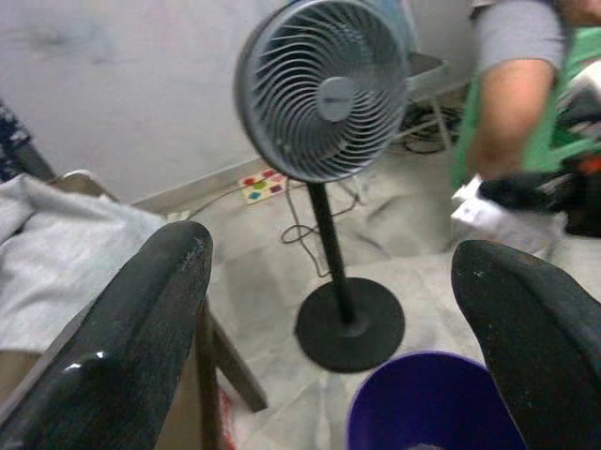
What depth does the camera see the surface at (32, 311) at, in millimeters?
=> It's 277 millimeters away.
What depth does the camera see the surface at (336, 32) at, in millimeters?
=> It's 507 millimeters away.
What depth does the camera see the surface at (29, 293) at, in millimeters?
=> It's 282 millimeters away.
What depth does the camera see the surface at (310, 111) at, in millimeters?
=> It's 535 millimeters away.
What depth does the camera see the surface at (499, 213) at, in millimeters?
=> It's 311 millimeters away.
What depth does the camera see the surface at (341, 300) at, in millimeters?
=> It's 949 millimeters away.
